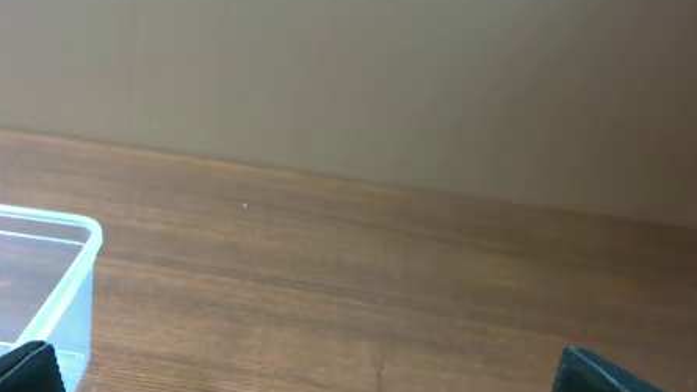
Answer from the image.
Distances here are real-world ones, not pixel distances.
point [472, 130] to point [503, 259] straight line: 16.8 centimetres
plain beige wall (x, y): [437, 29]
